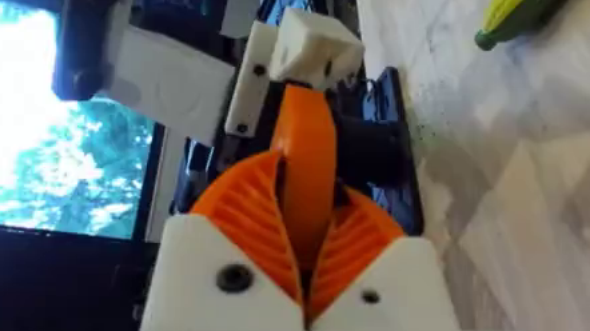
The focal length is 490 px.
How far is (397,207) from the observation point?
1.515 feet

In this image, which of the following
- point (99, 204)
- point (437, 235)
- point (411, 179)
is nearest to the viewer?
point (437, 235)

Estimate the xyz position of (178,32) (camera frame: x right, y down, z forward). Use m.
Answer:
(-0.087, -0.099, 0.359)

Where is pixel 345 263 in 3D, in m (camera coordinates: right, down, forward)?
(0.017, 0.034, 0.171)

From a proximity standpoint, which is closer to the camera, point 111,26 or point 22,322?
point 111,26

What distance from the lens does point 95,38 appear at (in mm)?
327

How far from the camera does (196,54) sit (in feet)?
1.073

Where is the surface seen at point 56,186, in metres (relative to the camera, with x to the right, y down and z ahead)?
(-1.332, 0.115, 2.744)

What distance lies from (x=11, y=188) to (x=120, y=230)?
0.622 metres

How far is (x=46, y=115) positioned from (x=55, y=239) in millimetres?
1196

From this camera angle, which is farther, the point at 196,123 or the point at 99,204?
the point at 99,204

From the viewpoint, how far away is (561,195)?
289 mm

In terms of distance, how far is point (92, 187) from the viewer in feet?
9.153

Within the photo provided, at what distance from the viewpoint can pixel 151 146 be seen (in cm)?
292.9

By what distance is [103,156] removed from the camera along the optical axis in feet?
9.293

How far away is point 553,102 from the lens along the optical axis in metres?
0.306

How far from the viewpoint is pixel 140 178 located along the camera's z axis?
2.869 m

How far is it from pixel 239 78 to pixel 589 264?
0.219 m

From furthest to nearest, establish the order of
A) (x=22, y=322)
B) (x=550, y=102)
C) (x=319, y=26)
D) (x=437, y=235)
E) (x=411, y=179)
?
(x=22, y=322), (x=411, y=179), (x=437, y=235), (x=550, y=102), (x=319, y=26)

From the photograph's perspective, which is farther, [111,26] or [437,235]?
[437,235]

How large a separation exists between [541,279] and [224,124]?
21.7cm

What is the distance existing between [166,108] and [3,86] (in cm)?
288.7

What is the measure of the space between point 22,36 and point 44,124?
0.536 m
